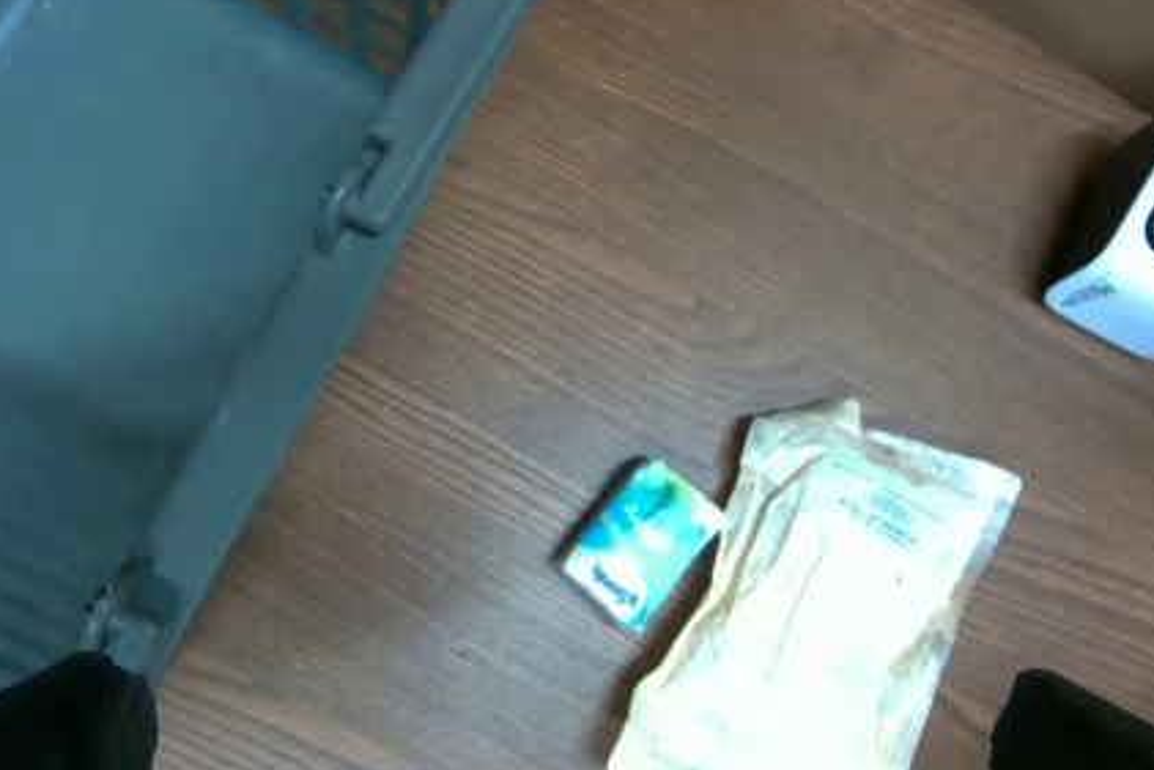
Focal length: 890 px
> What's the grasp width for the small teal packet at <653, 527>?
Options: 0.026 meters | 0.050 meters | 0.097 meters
0.050 meters
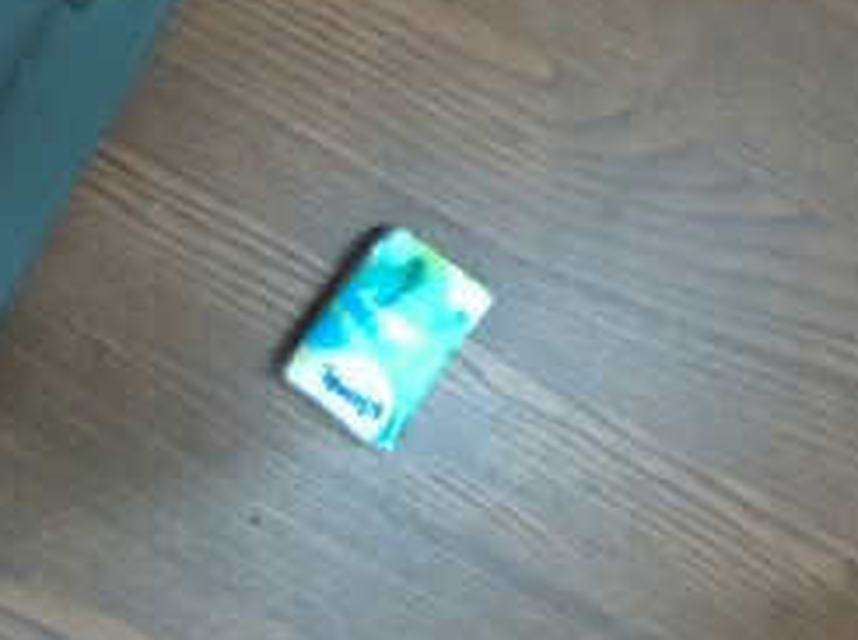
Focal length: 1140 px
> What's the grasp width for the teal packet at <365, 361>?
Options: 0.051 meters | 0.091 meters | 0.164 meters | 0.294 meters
0.051 meters
